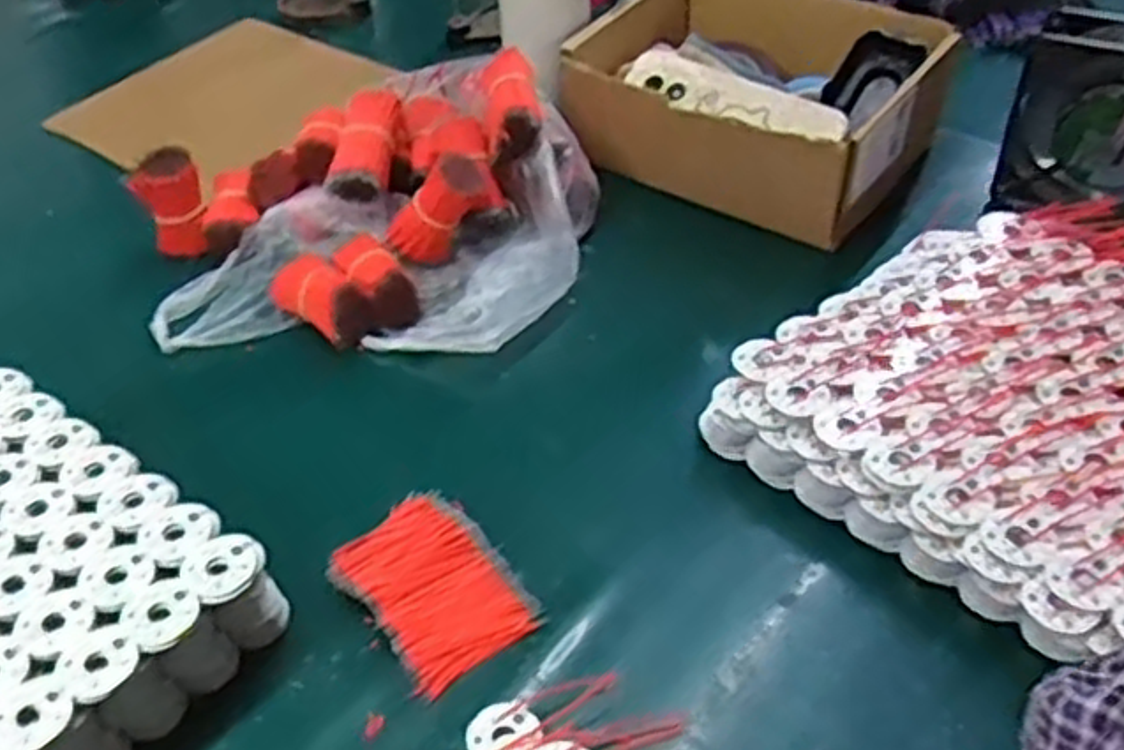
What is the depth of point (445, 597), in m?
0.509
